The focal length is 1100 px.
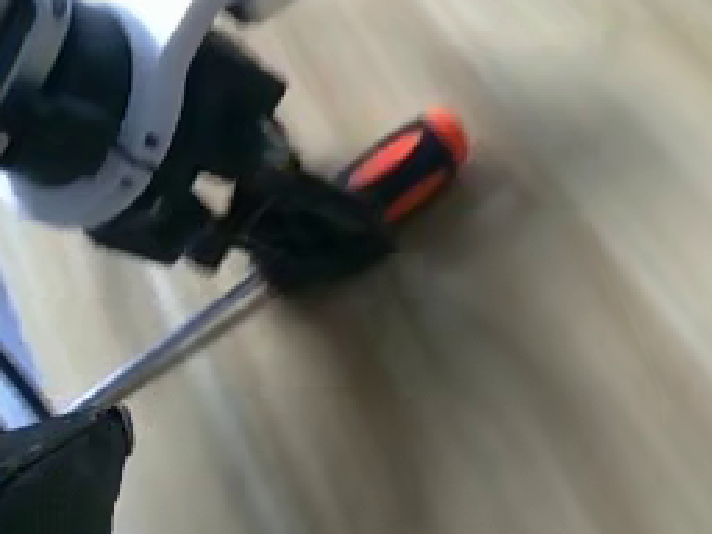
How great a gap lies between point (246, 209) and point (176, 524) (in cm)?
10.0

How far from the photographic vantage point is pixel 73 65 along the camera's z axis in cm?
26.8

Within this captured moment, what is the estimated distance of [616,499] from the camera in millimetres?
313

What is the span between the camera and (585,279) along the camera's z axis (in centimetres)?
35.6

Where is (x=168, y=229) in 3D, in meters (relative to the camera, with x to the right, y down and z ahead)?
(-0.051, -0.010, 0.303)

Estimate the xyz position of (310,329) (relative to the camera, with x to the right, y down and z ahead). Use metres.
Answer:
(-0.015, 0.021, 0.364)

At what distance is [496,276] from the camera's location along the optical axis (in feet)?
1.188

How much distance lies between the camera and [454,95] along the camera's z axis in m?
0.410

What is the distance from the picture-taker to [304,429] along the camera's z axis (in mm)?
344

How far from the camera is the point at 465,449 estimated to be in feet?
1.083

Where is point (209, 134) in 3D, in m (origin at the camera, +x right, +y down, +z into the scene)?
(-0.038, -0.035, 0.298)

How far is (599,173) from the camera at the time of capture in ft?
1.244

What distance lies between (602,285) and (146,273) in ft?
0.517

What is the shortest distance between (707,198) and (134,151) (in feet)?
0.641

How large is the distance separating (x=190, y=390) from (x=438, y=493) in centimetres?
9.0

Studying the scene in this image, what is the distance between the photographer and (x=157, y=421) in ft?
1.167
